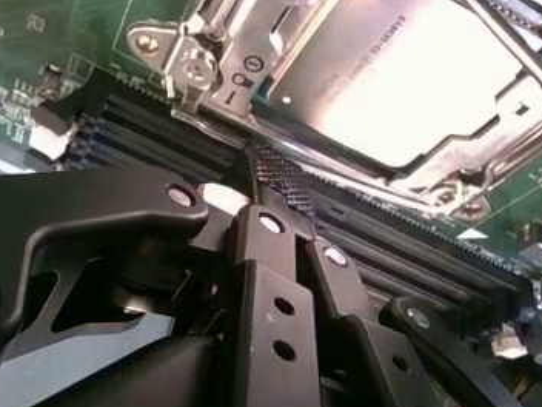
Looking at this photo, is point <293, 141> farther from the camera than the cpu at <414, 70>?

Yes

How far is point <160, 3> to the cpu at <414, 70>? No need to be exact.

55 millimetres

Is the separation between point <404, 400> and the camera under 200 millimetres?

Yes

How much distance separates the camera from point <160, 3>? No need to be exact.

130 millimetres

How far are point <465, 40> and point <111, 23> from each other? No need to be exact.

77 millimetres

